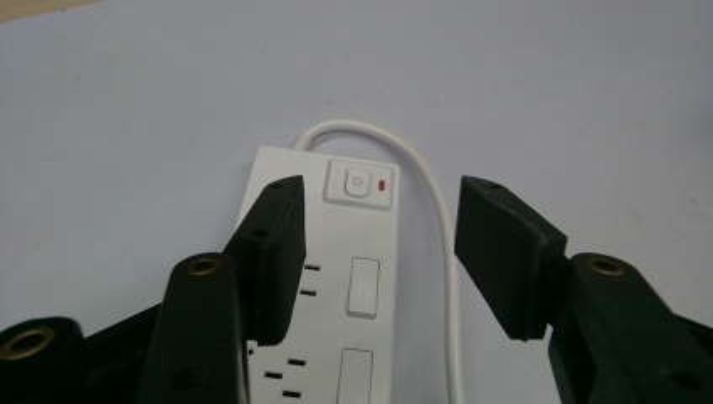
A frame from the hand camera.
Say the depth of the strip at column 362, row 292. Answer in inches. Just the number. 7.0
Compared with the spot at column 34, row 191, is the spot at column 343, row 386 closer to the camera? yes
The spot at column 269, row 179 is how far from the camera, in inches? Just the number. 8.1
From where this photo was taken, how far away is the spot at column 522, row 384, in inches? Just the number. 7.4
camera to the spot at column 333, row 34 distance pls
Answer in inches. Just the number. 11.9
